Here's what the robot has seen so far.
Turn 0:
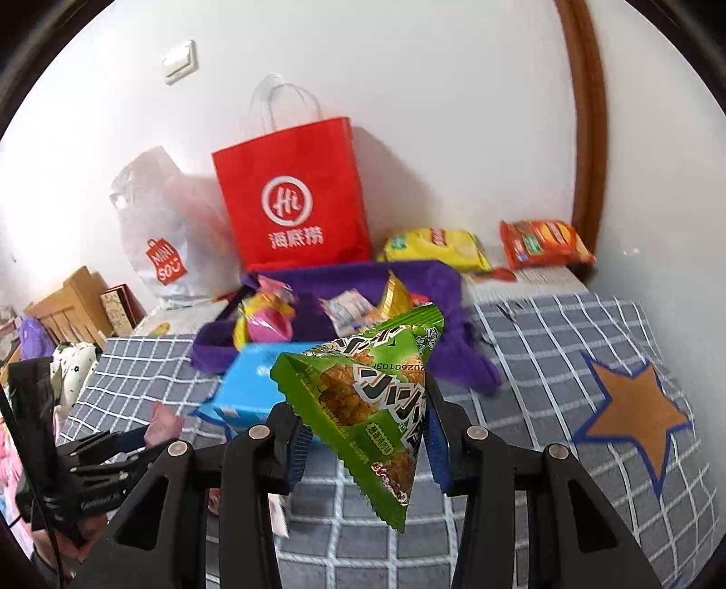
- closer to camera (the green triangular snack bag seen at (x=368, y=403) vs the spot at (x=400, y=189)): The green triangular snack bag seen at (x=368, y=403)
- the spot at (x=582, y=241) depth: 473 millimetres
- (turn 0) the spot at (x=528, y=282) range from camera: 411 millimetres
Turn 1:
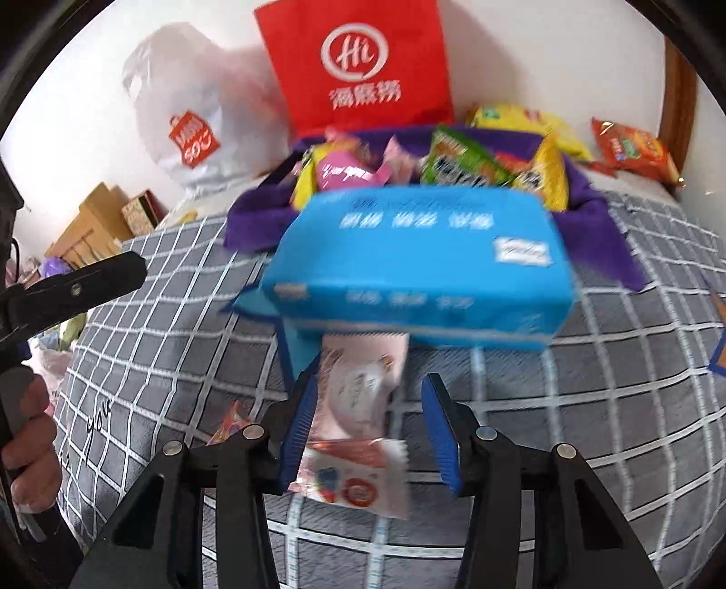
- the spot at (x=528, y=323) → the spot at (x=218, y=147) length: 445 millimetres
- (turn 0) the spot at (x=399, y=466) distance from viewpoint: 82 millimetres
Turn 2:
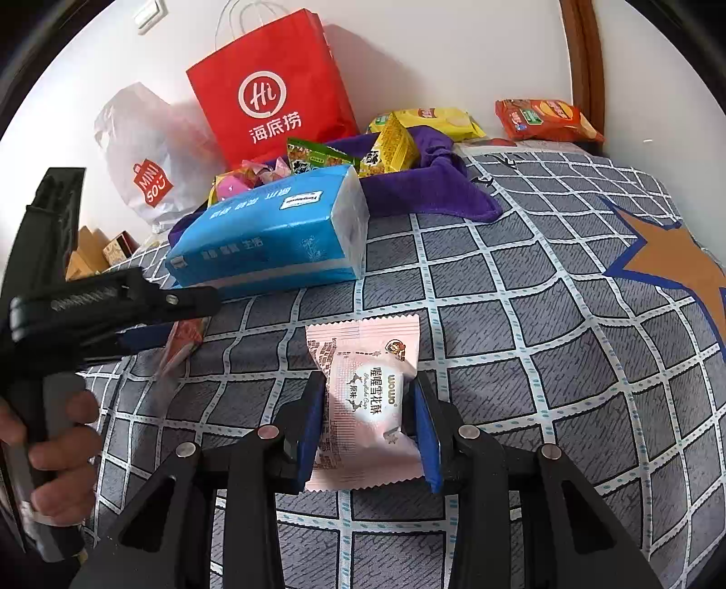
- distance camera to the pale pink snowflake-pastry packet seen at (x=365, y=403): 98 millimetres
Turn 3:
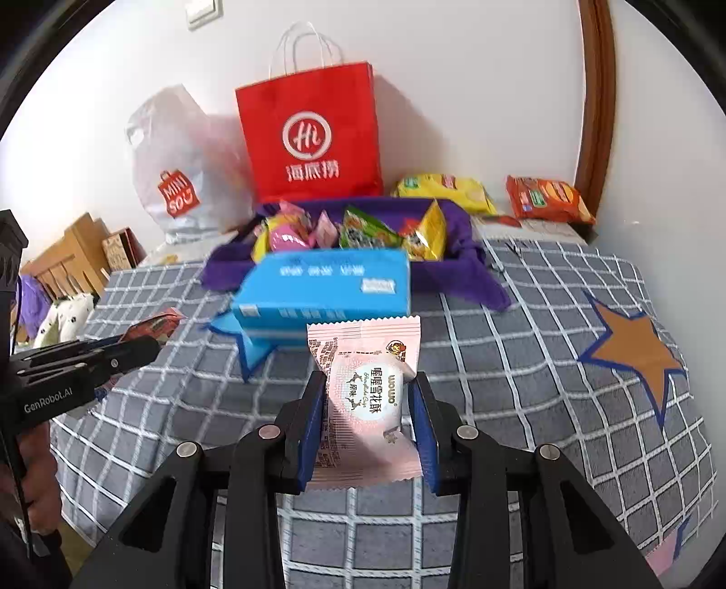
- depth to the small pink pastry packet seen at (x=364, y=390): 101 millimetres
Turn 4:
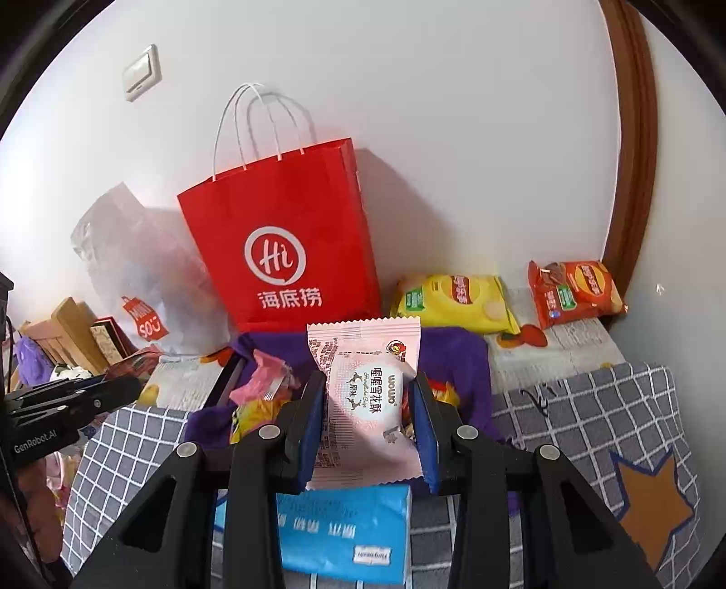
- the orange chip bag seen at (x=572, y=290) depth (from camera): 366 millimetres
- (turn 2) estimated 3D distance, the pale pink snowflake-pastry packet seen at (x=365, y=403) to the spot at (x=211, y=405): 101 millimetres
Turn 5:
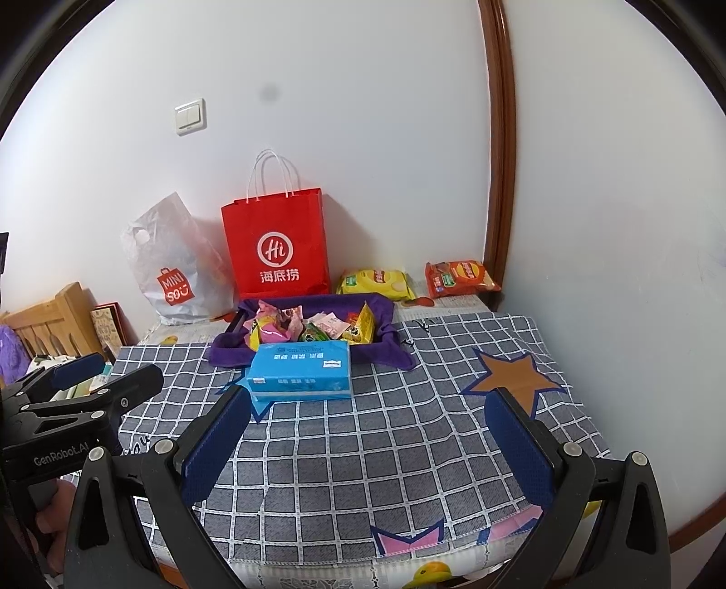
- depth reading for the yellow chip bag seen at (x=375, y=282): 689 millimetres
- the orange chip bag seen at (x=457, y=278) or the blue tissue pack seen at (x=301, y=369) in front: The blue tissue pack
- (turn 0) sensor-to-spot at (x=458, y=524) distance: 152 millimetres
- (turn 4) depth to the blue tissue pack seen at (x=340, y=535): 156 millimetres
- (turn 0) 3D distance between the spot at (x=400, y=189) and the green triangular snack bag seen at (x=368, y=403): 485 millimetres
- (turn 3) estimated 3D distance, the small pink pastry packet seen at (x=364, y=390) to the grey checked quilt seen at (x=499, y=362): 170 millimetres
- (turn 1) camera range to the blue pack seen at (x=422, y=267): 119 millimetres
